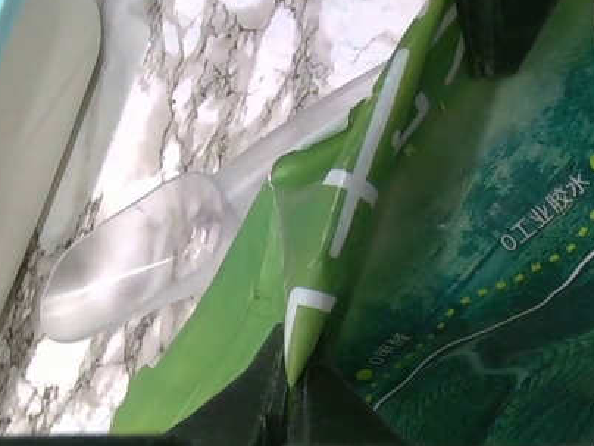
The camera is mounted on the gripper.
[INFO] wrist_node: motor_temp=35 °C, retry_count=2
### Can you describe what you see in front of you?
A large green plastic package with white Chinese print fills much of the right side, close to my dark gripper. Behind it, a clear plastic object with a rounded, spoon-like end lies on a marble-patterned surface. Part of a pale object with a light blue edge shows at the left.

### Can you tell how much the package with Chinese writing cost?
No, I can't tell its price from the photo.

### With pixel x=481, y=404 as zero, what's the depth of pixel x=199, y=271?
0.161 m

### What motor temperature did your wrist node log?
35 °C

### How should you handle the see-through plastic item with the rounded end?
Grip it gently so it doesn't crack.

### How far is pixel x=543, y=40 from me, looking through this camera?
0.142 m

### Is it more than 0.11 m from the camera to the pouch near x=496, y=292?
Yes

